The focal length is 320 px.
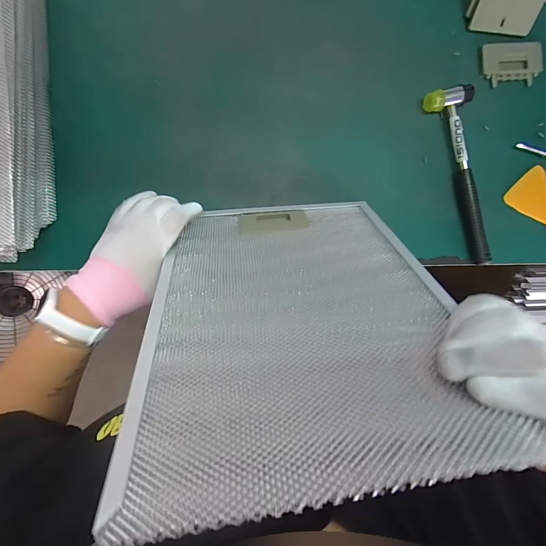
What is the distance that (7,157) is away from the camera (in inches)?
13.53

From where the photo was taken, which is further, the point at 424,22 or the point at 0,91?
the point at 424,22

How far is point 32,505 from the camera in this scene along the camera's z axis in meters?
0.190

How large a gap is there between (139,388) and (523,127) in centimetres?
57.3

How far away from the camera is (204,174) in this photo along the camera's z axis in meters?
0.433

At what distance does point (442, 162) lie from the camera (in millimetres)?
443

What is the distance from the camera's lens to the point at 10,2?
339mm

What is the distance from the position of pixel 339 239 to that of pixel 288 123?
19.5 cm

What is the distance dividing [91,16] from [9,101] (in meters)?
0.155

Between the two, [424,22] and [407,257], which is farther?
[424,22]

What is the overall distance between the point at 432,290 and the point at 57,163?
468mm

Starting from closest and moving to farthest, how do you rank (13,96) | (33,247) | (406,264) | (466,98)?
(406,264) → (13,96) → (33,247) → (466,98)

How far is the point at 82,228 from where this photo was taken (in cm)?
41.0

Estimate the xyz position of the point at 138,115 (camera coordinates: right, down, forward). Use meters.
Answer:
(-0.171, -0.201, 0.404)

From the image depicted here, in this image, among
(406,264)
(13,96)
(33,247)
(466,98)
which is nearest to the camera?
(406,264)

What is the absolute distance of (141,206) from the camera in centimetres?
35.7

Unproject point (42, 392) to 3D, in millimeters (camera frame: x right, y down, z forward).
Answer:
(-230, 119, 316)

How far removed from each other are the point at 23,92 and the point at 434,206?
21.10 inches

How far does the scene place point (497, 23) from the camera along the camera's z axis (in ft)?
1.416

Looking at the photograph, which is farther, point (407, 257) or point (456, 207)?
point (456, 207)

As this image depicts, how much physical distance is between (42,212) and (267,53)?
368mm

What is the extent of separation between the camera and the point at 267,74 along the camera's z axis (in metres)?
0.439

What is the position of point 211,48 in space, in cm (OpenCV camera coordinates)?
(-8.2, -30.0, 42.3)
